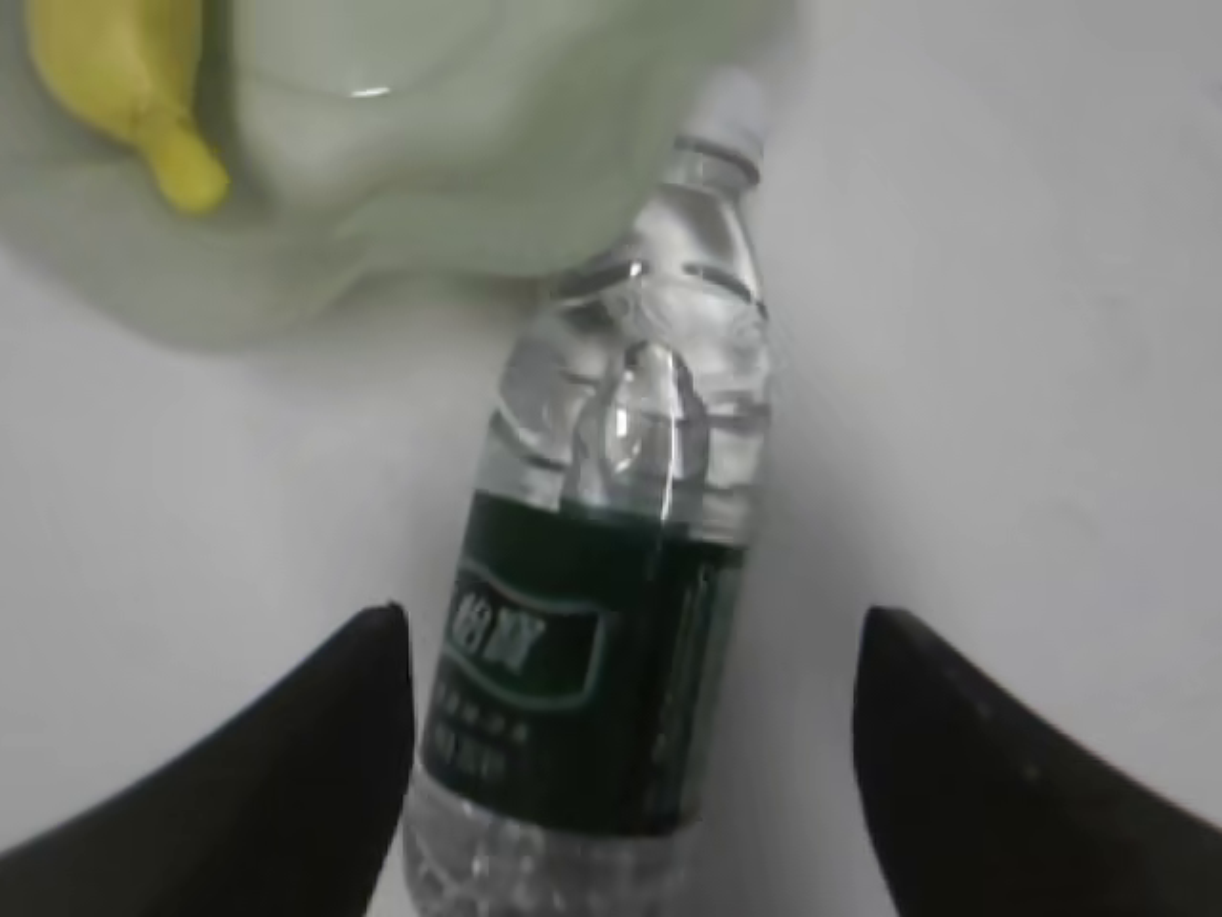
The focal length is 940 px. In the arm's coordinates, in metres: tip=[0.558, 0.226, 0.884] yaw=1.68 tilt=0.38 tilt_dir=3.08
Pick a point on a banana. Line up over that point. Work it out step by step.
Banana: pixel (117, 62)
Going straight down, the gripper lands at: (609, 621)
Gap right in the picture: about -0.098 m
Gap up in the picture: about 0.108 m
Picture right, in the arm's axes = (cos(yaw), sin(yaw)) = (cos(1.68), sin(1.68)) = (-0.109, 0.994)
Picture up, in the arm's axes = (-sin(yaw), cos(yaw)) = (-0.994, -0.109)
Move = gap right * picture right + gap up * picture up = -0.098 * (-0.109, 0.994) + 0.108 * (-0.994, -0.109) = (-0.097, -0.109) m
Goal = tip + move = (0.558, 0.226) + (-0.097, -0.109) = (0.461, 0.117) m
Distance to move = sqrt((-0.097)^2 + (-0.109)^2) = 0.146 m
Lined up already (within 0.02 m)? 0.146 >= 0.02, so no
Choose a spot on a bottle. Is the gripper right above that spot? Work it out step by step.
Bottle: pixel (554, 801)
Going straight down, the gripper lands at: (609, 621)
Gap right in the picture: about -0.009 m
Gap up in the picture: about -0.031 m
Picture right, in the arm's axes = (cos(yaw), sin(yaw)) = (cos(1.68), sin(1.68)) = (-0.109, 0.994)
Picture up, in the arm's axes = (-sin(yaw), cos(yaw)) = (-0.994, -0.109)
Move = gap right * picture right + gap up * picture up = -0.009 * (-0.109, 0.994) + (-0.031) * (-0.994, -0.109) = (0.032, -0.006) m
Goal = tip + move = (0.558, 0.226) + (0.032, -0.006) = (0.590, 0.220) m
Distance to move = sqrt(0.032^2 + (-0.006)^2) = 0.033 m
Lined up (within 0.02 m)? 0.033 >= 0.02, so no
